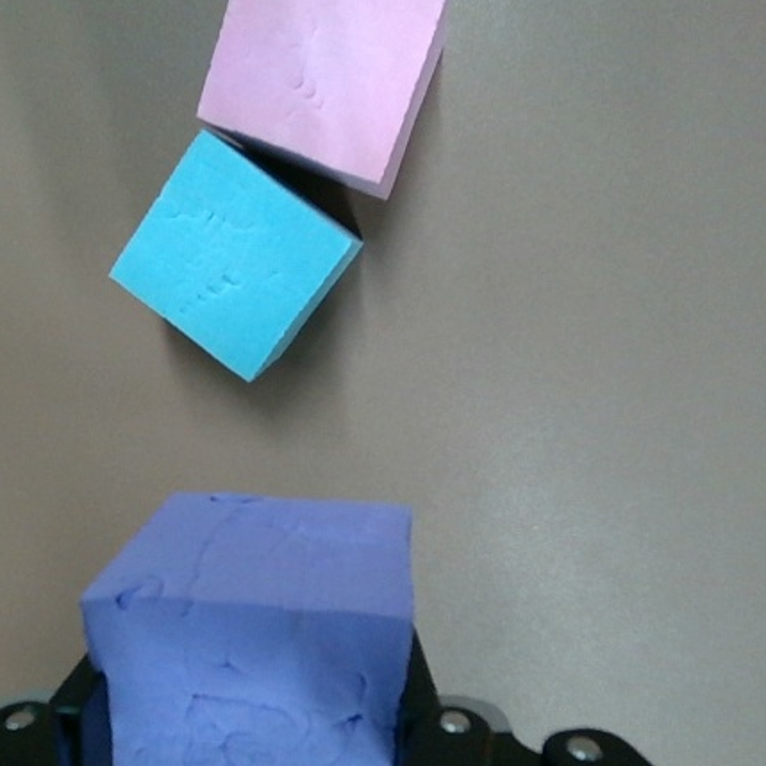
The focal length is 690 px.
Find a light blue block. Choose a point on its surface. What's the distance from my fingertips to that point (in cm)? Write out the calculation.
Where the fingertips would meet: pixel (260, 680), depth ≈ 16.4 cm
Light blue block: pixel (229, 258), depth ≈ 22.8 cm
Forward = object depth - fingertip depth = 22.8 - 16.4 = 6.4 cm
Right of the fingertips ≈ -1.4 cm
Down from the fingertips ≈ -11.5 cm
Distance = √(forward² + right² + down²) = √(6.4² + (-1.4)² + (-11.5)²) = 13.2 cm
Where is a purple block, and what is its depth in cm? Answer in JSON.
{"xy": [249, 625], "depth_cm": 12.2}
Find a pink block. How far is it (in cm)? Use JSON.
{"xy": [324, 66], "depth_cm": 20.9}
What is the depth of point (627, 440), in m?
0.280
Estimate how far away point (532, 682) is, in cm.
31.1
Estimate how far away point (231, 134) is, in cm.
22.5
